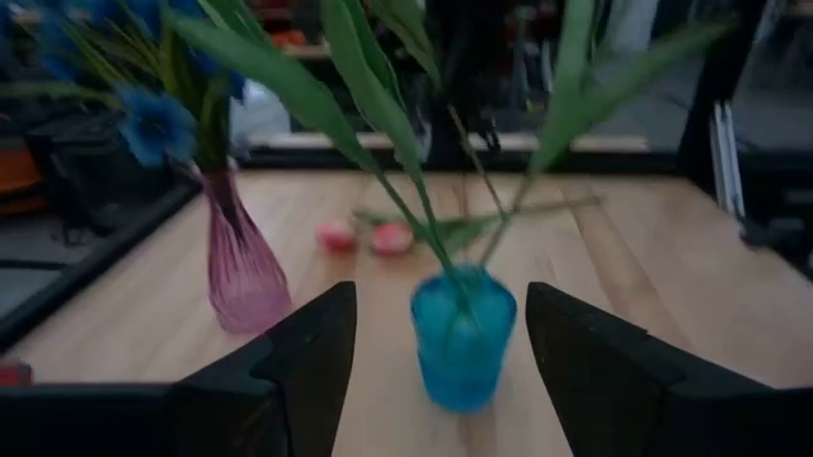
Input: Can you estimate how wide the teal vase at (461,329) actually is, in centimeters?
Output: Close to 5.8 cm.
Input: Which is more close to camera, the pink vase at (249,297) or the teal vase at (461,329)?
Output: Looks like the teal vase.
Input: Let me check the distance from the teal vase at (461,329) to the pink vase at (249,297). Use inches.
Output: Just about 7.7 in.
